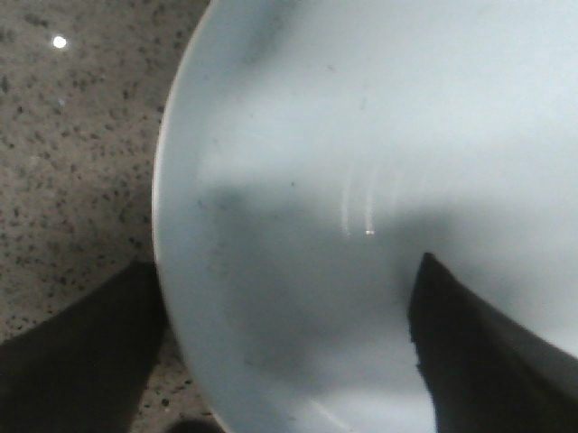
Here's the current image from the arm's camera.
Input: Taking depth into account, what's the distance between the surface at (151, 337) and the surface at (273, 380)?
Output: 38 mm.
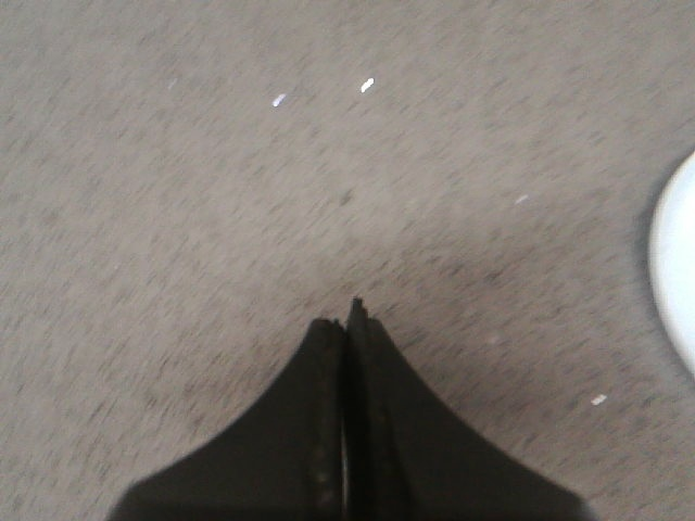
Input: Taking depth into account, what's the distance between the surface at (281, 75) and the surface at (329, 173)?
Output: 79 mm.
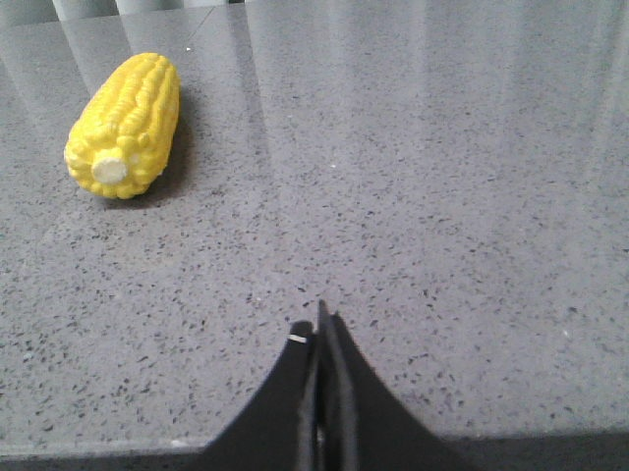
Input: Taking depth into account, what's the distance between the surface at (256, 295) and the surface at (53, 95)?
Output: 335 mm.
